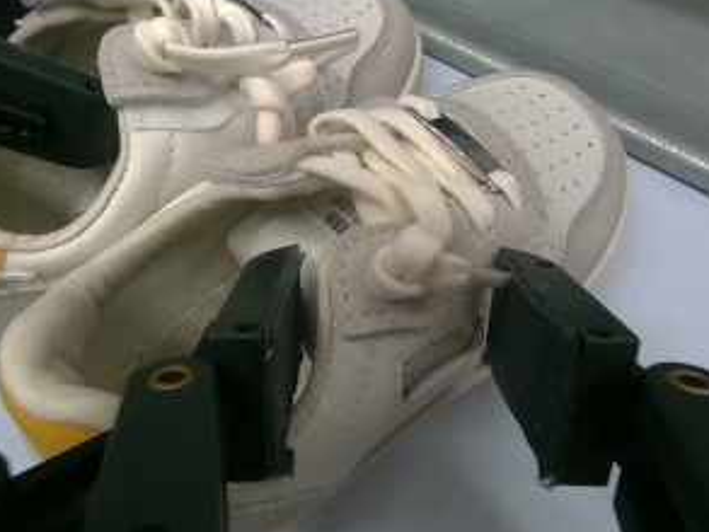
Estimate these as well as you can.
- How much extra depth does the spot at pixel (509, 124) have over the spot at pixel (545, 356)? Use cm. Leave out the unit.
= 6.0
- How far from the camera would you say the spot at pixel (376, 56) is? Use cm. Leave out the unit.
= 15.6
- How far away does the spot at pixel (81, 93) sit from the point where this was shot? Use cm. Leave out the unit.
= 11.5
